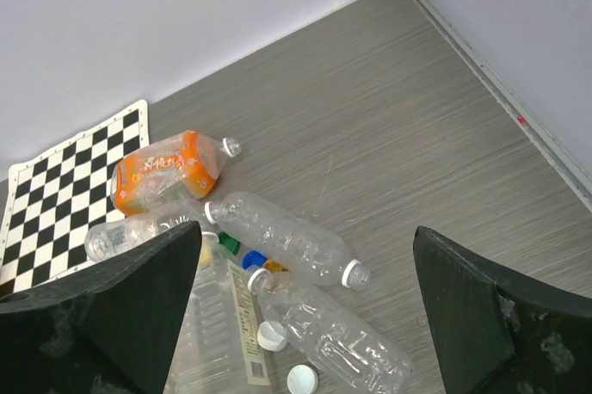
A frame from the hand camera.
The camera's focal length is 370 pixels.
Q: Between the blue cap at (255,259) and the white cap at (303,375), which sits closer to the tool tip?
A: white cap
Q: How much reach is still needed along the approach axis to get level with the bottle at (305,248)? (in mm) A rough figure will do.
A: 137
